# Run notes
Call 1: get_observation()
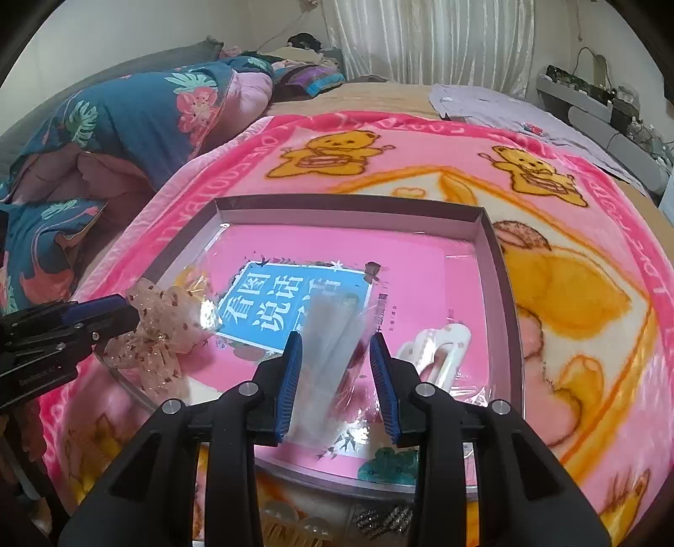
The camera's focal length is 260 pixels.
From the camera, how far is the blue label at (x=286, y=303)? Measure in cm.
The depth is 20.1 cm.
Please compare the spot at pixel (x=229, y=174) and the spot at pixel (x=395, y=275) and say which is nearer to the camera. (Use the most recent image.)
It looks like the spot at pixel (x=395, y=275) is nearer.
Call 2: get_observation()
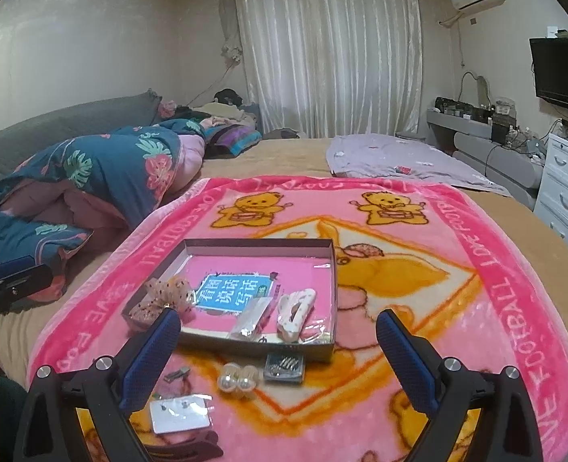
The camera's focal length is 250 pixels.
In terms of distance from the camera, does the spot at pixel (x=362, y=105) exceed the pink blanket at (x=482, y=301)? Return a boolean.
true
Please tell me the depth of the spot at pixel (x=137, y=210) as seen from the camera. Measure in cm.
I'd estimate 58.1 cm.
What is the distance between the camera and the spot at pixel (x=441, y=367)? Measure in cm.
The spot at pixel (x=441, y=367) sits about 6.2 cm away.
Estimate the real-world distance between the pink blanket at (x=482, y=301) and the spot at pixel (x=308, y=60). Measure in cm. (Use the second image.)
278.7 cm
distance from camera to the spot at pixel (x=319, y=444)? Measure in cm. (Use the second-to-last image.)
It's about 12.7 cm away.
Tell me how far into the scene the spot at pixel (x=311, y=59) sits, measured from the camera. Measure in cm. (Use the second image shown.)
Depth: 222.9 cm.
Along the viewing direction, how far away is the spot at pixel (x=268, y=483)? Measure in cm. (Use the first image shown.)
11.4 cm or so.
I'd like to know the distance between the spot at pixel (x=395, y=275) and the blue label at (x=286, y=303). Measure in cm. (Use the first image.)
My estimate is 9.1 cm.
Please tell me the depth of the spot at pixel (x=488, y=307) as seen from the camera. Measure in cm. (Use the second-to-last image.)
I'd say 17.2 cm.
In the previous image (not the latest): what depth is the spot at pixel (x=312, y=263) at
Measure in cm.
The camera is 23.2 cm from the spot at pixel (x=312, y=263).
